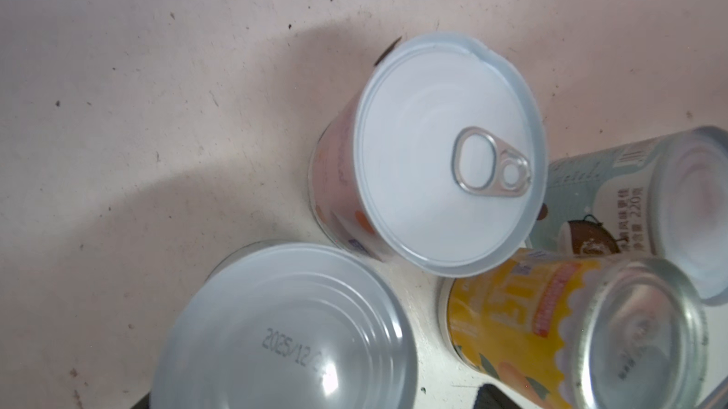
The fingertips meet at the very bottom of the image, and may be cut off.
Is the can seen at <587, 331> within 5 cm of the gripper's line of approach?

no

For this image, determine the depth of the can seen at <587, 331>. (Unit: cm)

about 10.0 cm

